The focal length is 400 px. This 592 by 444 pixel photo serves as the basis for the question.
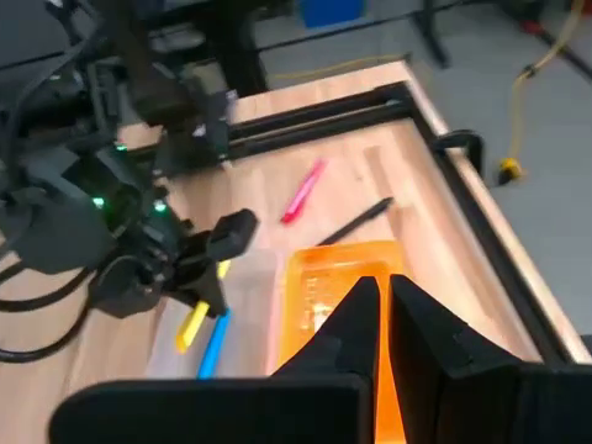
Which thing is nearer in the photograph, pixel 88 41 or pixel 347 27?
pixel 88 41

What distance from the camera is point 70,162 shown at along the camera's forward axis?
28.3 cm

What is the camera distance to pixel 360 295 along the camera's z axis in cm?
8.8

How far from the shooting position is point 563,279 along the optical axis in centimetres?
129.1

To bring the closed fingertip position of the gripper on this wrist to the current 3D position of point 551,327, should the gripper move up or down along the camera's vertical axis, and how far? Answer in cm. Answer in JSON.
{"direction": "down", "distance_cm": 8.5}

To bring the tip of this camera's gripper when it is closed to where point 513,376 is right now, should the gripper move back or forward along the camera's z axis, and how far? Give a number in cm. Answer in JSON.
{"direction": "back", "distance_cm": 6.8}

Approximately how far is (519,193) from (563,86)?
0.856 meters

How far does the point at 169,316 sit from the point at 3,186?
26.8 cm

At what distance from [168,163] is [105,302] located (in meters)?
0.379

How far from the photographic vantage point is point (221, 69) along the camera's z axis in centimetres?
95.1

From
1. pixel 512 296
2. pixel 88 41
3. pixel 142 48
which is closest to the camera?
pixel 88 41

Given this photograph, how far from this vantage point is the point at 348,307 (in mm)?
82

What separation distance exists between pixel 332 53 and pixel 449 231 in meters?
2.450

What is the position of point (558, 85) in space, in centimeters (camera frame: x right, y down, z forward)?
(140.0, -73.1, 197.7)

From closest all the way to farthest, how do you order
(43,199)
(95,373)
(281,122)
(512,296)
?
1. (43,199)
2. (512,296)
3. (95,373)
4. (281,122)

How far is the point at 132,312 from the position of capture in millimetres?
339

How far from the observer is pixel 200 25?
0.871 metres

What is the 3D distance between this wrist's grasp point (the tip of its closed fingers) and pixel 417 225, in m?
0.418

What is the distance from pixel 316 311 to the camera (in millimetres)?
454

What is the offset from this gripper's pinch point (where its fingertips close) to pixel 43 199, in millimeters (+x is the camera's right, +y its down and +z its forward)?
(-181, -33, 162)

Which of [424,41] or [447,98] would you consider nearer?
[447,98]

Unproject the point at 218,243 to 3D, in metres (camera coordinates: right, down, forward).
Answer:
(-0.065, 0.019, 0.355)

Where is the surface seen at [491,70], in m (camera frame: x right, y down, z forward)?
(1.126, -0.872, 2.179)

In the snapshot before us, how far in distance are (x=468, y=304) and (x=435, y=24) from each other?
2.784 meters

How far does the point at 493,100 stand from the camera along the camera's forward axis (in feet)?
6.571

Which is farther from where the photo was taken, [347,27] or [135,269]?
[347,27]

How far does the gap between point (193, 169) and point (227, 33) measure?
1.270 feet
